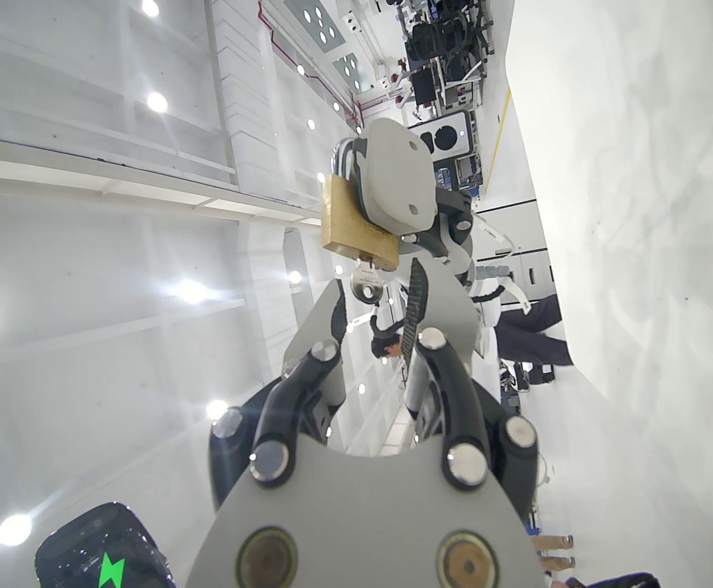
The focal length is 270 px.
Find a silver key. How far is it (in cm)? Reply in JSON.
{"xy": [368, 284], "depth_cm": 12.7}
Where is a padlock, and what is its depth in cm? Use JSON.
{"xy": [349, 222], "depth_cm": 11.6}
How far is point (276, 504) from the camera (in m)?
0.051
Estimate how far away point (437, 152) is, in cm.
21.1
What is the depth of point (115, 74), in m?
2.526
